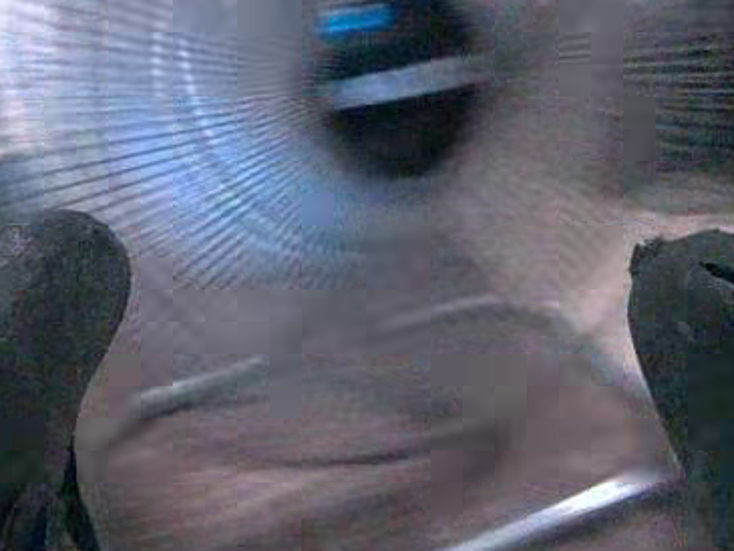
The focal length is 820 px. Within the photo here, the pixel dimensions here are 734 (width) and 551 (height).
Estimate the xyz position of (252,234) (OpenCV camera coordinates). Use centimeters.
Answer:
(-5.4, -1.9, 38.0)

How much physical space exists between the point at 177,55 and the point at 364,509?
35.0cm

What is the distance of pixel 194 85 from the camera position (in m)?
0.34

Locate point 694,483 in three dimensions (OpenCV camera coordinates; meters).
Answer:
(0.035, 0.022, 0.092)

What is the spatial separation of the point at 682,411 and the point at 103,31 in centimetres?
29.3

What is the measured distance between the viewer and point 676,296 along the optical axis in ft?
0.31

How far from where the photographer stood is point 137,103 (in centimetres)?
33.8

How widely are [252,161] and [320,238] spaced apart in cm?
5.3

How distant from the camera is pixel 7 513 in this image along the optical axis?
7.0 centimetres

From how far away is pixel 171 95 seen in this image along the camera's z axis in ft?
1.12

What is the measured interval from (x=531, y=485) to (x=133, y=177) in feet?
1.20

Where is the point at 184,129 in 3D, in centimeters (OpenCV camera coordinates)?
(-8.0, -6.3, 35.0)

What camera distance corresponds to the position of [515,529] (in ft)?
1.83

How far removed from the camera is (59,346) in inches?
3.12

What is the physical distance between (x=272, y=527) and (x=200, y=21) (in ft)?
1.17

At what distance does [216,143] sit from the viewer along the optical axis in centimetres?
35.7

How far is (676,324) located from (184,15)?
0.29 meters

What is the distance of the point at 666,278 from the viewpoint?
0.10m
